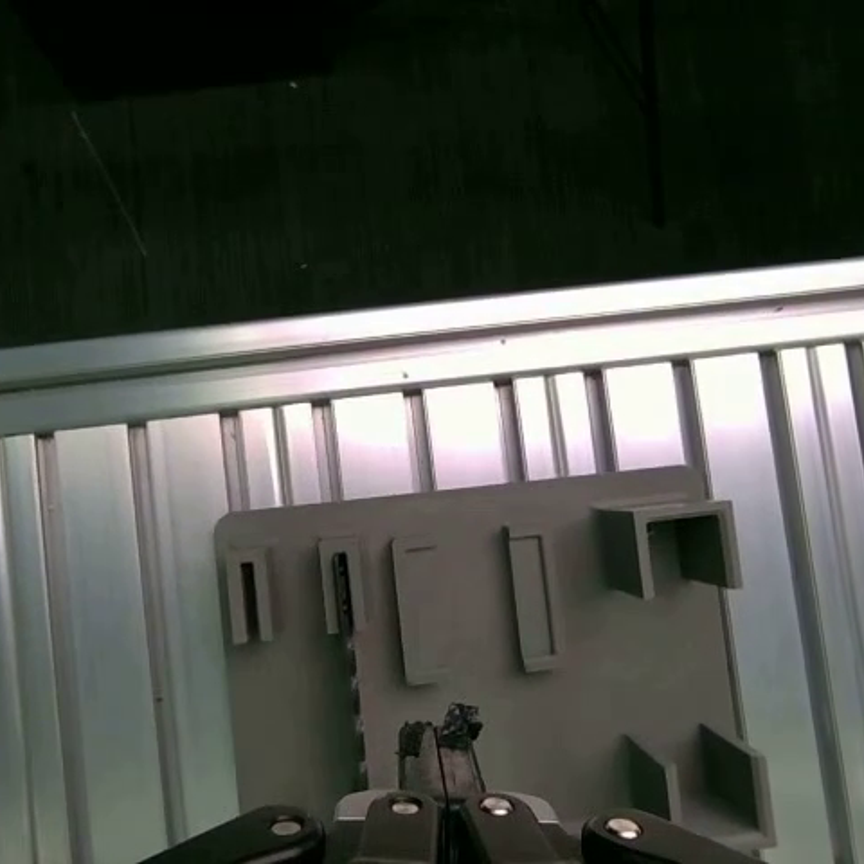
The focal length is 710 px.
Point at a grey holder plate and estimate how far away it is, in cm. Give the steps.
Position in the image: (553, 603)
Edge pixels: (232, 708), (730, 656)
Apparent span = sqrt((730 - 232)**2 + (708 - 656)**2) = 501 px
Actual span ~ 20.9 cm
Depth = focal length * actual span / apparent span = 710 * 20.9 / 501 = 29.6 cm
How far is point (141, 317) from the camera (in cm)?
109.9
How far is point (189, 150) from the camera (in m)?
1.13
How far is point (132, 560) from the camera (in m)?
0.30
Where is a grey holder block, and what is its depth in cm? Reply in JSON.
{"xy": [674, 544], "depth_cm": 30.0}
